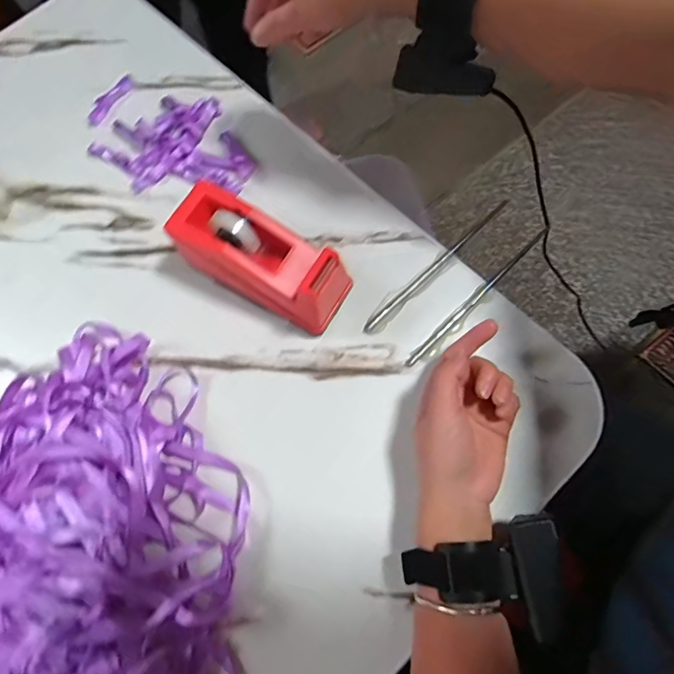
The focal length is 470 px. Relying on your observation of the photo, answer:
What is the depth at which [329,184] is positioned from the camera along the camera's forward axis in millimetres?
475

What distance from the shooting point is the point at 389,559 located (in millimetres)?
353

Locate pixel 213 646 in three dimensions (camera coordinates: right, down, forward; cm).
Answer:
(-8.8, 22.0, 33.6)

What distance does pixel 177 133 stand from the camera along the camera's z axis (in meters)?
0.494

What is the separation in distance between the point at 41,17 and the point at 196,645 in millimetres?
717

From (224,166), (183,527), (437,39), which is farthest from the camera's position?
(224,166)

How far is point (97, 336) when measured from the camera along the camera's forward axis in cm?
40.8

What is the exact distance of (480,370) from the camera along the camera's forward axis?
360 mm

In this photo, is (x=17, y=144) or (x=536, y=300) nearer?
(x=17, y=144)

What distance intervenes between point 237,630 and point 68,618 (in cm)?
11.3

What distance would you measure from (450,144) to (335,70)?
36.6 cm

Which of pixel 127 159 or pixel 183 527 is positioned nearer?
pixel 183 527

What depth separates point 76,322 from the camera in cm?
45.1

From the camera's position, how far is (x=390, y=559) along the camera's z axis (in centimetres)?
35.3

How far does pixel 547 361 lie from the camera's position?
15.50 inches

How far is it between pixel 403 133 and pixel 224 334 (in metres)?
1.062

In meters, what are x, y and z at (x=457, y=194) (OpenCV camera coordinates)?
(0.323, -0.382, 1.270)

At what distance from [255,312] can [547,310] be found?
0.938 metres

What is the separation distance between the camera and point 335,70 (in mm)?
1269

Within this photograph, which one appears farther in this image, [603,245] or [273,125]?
[603,245]

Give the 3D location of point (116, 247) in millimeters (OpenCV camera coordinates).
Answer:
(-218, -88, 469)

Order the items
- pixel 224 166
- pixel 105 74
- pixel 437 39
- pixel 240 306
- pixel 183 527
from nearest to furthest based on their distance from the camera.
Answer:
pixel 437 39, pixel 183 527, pixel 240 306, pixel 224 166, pixel 105 74

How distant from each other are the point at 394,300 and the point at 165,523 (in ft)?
0.846
